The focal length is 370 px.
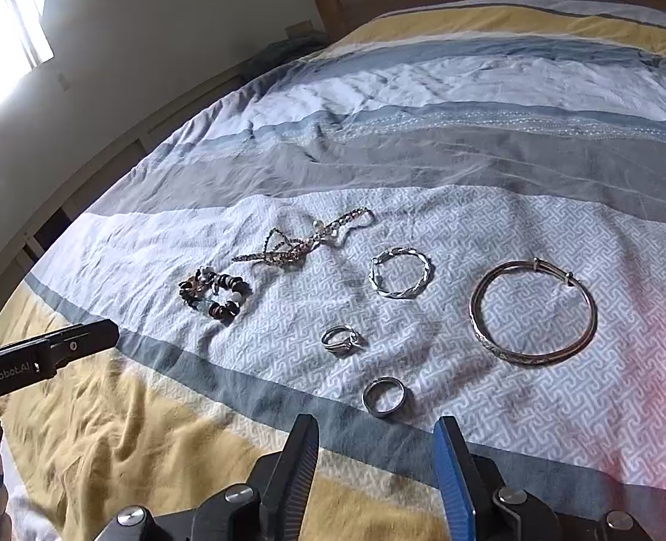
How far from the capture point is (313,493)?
0.140 metres

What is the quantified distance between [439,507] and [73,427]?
298 millimetres

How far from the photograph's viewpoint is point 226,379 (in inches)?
8.32

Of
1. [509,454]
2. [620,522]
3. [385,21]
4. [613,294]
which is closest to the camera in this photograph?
[620,522]

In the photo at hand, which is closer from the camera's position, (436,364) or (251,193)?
(436,364)

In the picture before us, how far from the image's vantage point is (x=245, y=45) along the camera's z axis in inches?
68.17

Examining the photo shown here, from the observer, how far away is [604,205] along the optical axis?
0.667 ft

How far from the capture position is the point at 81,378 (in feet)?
0.920

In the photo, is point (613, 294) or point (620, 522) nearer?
point (620, 522)

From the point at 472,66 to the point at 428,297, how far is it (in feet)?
2.015

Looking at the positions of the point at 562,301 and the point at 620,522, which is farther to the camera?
the point at 562,301

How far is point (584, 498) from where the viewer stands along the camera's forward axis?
98 millimetres

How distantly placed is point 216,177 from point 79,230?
1.252ft

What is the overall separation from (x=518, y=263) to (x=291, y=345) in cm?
14.3

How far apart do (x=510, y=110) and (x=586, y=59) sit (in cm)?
41.6

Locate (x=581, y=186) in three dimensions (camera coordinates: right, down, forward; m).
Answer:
(0.186, -0.073, 0.231)

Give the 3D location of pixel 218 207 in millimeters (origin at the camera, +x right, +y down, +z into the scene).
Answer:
(-135, -78, 417)

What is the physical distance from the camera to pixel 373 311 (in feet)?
0.686

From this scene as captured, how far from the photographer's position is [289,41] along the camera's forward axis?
5.489ft

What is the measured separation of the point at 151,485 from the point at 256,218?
0.244 m

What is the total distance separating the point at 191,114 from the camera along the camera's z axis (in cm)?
159.3

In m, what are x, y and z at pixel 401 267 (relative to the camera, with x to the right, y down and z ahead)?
(0.043, -0.002, 0.231)

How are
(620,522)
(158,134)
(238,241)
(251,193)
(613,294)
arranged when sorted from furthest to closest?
(158,134) → (251,193) → (238,241) → (613,294) → (620,522)
